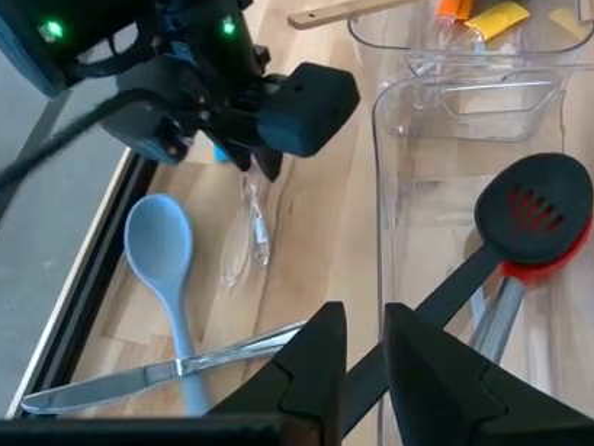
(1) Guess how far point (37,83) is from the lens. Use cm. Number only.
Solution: 25.0
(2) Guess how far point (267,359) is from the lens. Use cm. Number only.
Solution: 34.4
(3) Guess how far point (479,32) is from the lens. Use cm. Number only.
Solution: 44.9
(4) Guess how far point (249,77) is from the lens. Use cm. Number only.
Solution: 30.2
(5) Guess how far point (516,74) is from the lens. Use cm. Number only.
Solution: 31.2
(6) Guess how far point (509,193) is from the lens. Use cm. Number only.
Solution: 32.5
